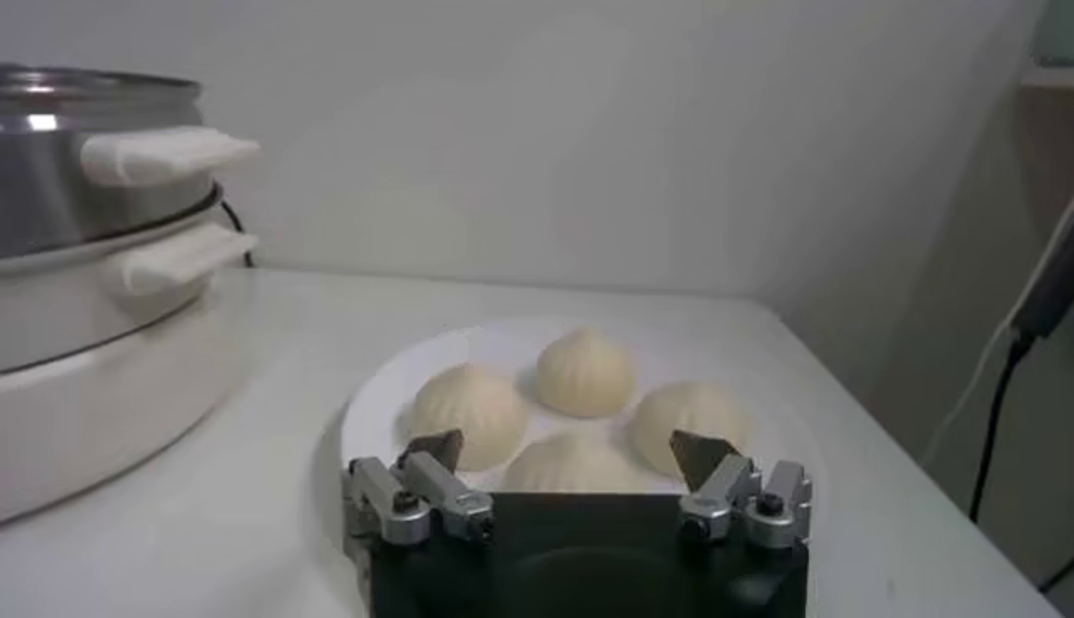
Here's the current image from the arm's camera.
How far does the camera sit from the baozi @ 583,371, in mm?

Depth: 404 millimetres.

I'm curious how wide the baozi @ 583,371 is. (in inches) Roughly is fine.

Something like 3 inches.

